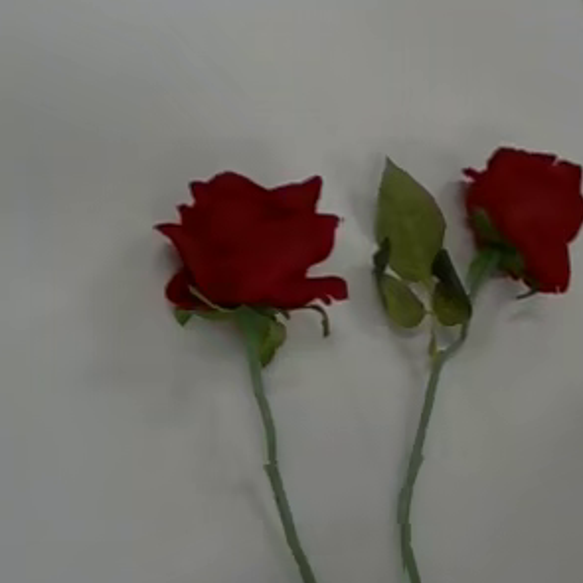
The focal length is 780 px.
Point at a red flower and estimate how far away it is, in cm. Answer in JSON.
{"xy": [532, 206], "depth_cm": 46.4}
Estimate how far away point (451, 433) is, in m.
0.455
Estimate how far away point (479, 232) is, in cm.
49.2
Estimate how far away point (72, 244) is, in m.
0.370
